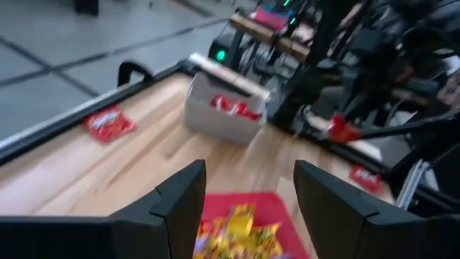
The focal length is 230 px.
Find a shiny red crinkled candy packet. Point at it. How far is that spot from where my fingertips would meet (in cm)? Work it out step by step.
Where the fingertips would meet: pixel (253, 172), depth ≈ 11.0 cm
Shiny red crinkled candy packet: pixel (108, 124), depth ≈ 47.0 cm
Ahead = object depth - fingertip depth = 47.0 - 11.0 = 36.0 cm
Right of the fingertips ≈ -26.0 cm
Down from the fingertips ≈ -3.3 cm
Distance = sqrt(ahead^2 + right^2 + down^2) = sqrt(36.0^2 + (-26.0)^2 + (-3.3)^2) = 44.5 cm
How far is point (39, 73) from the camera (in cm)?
176.2
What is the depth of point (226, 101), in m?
0.59
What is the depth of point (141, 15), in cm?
333.9
